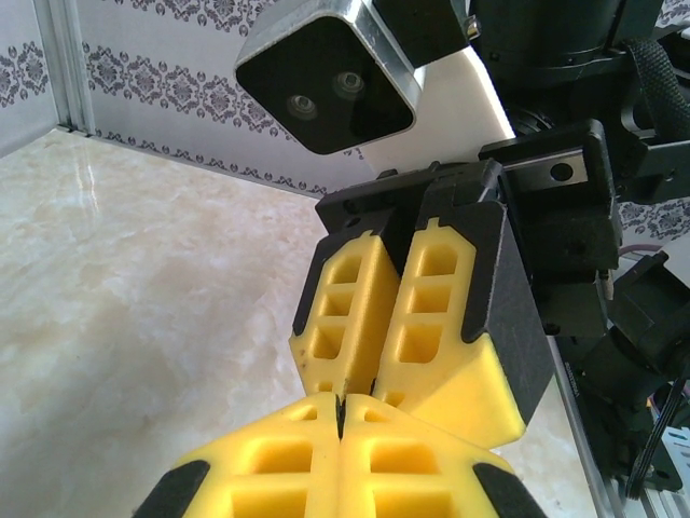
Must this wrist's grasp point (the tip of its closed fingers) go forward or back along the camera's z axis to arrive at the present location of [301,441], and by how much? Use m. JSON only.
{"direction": "back", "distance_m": 0.022}

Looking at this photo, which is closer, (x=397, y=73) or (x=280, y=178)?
(x=397, y=73)

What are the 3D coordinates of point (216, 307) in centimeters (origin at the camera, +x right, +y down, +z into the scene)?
(-12.1, 4.4, 42.1)

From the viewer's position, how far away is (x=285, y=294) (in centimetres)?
45.4

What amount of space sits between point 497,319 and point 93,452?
0.310 m

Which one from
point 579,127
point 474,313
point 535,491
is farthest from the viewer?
point 535,491

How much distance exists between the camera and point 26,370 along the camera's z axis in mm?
329

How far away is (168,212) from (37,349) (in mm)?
225

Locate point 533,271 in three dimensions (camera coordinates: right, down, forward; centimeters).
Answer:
(6.4, 0.3, 13.9)

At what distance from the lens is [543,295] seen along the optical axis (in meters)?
0.139

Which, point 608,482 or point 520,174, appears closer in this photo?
point 520,174

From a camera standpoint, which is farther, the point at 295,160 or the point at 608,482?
the point at 295,160

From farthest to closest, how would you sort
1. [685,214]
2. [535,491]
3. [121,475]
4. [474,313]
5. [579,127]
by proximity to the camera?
[685,214], [535,491], [121,475], [579,127], [474,313]

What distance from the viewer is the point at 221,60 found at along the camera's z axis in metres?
0.613

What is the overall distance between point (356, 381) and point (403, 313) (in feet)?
0.070

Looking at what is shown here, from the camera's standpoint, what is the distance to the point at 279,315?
0.429 m

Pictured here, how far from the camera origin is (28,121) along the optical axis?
0.614 metres

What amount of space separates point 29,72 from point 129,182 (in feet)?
0.774

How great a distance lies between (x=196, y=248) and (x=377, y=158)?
37.2cm

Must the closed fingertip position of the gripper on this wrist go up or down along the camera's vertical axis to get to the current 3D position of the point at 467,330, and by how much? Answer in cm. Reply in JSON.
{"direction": "up", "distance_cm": 1.9}

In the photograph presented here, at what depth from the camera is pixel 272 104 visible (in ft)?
0.407

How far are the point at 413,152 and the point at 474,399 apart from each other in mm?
86

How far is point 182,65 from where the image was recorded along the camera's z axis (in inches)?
24.60

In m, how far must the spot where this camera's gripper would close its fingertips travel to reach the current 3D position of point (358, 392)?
0.015

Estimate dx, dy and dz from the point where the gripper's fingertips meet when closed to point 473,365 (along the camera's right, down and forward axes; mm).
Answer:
(29, -12, -2)

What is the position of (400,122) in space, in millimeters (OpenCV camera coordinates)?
(18, -40, 122)

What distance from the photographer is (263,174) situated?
0.710m
